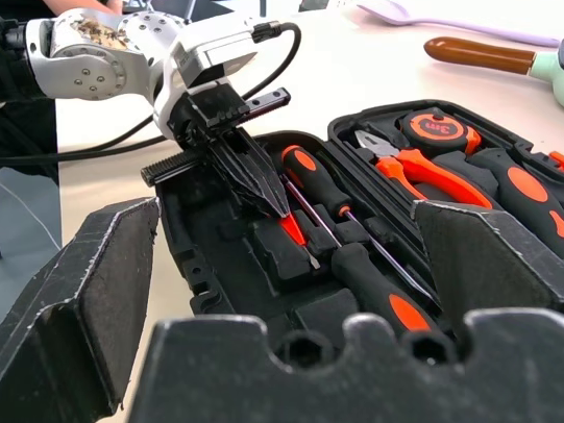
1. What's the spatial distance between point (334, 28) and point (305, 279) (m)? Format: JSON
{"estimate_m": 0.544}
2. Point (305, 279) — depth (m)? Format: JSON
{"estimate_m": 0.251}
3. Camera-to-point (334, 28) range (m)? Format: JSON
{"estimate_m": 0.669}
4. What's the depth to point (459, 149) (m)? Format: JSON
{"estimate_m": 0.348}
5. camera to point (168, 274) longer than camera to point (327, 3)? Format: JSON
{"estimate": false}
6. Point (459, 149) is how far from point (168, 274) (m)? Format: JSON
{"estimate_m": 0.253}
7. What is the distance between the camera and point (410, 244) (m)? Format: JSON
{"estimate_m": 0.262}
